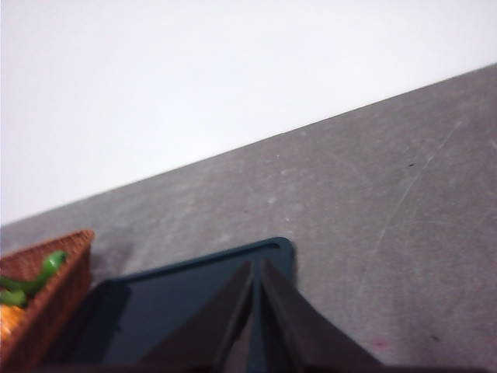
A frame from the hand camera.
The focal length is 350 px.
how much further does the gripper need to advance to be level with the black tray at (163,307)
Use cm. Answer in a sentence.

The approach-axis offset between the TCP and the black tray at (163,307) is 19.4 cm.

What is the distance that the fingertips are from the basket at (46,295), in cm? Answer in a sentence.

The distance separating the basket at (46,295) from the fingertips is 33.8 cm.

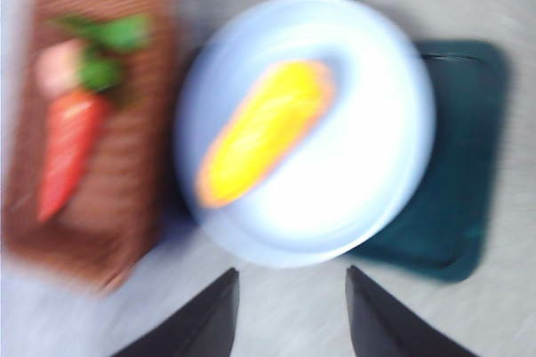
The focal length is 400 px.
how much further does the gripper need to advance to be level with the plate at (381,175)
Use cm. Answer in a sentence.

The approach-axis offset between the TCP and the plate is 15.9 cm.

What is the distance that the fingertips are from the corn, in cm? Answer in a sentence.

The distance separating the corn from the fingertips is 17.3 cm.

